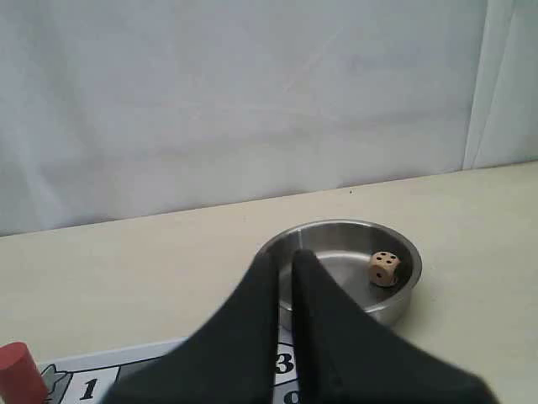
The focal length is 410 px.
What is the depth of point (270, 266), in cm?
10.4
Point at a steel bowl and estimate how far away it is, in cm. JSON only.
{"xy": [345, 244], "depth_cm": 52.6}
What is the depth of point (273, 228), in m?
0.626
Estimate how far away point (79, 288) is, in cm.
54.8
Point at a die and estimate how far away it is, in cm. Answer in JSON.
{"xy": [383, 263], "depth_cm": 45.9}
